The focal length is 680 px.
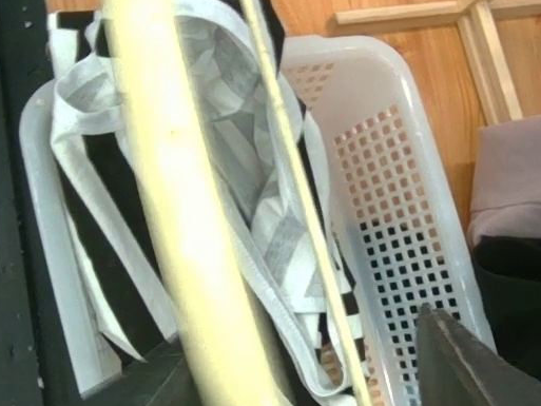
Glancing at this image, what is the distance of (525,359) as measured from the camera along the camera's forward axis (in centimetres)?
43.4

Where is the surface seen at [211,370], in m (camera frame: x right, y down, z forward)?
(-0.009, 0.026, 0.104)

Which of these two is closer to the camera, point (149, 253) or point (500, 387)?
point (500, 387)

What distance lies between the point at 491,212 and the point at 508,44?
263mm

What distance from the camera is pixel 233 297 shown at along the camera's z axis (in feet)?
0.351

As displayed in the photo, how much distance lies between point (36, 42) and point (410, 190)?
0.302m

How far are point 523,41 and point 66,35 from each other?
1.502 feet

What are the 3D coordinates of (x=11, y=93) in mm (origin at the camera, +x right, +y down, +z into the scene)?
(-190, -80, 524)

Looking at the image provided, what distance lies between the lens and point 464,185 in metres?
0.609

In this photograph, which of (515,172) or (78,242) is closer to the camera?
(78,242)

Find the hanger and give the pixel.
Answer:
(188, 225)

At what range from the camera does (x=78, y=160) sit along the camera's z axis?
385mm

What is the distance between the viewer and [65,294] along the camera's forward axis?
394 millimetres

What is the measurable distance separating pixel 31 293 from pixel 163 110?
0.411 metres

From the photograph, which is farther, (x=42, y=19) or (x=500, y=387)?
(x=42, y=19)

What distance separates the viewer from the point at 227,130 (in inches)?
18.36

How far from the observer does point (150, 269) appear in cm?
41.5

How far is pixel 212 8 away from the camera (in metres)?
0.339
